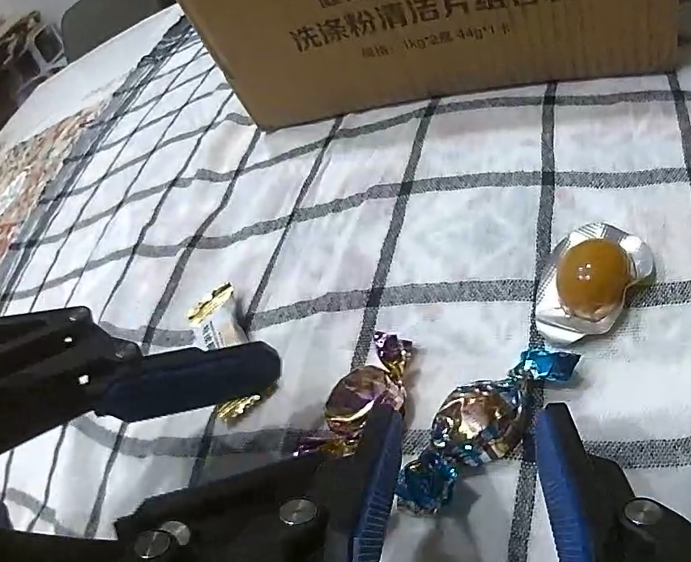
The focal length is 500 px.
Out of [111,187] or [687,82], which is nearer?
[687,82]

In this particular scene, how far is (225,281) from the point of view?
0.23 metres

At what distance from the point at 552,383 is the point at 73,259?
330mm

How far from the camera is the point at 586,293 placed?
0.14 m

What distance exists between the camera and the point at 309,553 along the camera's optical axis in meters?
0.07

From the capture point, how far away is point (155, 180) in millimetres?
329

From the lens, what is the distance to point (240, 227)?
0.25m

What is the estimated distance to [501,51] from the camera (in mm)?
208

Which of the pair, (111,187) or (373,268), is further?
(111,187)

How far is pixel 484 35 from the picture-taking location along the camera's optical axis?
20.2cm

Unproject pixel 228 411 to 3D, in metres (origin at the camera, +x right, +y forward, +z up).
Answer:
(-0.047, 0.186, -0.049)

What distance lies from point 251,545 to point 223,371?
0.252 ft

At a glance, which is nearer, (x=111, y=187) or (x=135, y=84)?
(x=111, y=187)

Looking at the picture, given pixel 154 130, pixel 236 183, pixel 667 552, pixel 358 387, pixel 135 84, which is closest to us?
pixel 667 552

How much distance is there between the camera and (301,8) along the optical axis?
0.21m

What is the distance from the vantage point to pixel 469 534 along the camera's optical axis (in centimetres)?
12.6

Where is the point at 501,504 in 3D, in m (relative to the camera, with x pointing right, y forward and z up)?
(0.041, 0.127, -0.064)

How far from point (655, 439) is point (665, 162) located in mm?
113

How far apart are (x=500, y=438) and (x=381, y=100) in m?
0.19

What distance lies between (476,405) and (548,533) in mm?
42

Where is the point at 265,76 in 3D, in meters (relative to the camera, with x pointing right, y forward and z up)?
(-0.048, 0.253, 0.108)

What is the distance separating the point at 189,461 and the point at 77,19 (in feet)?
3.64

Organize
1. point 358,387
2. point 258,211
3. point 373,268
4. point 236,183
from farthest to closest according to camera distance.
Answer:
1. point 236,183
2. point 258,211
3. point 373,268
4. point 358,387
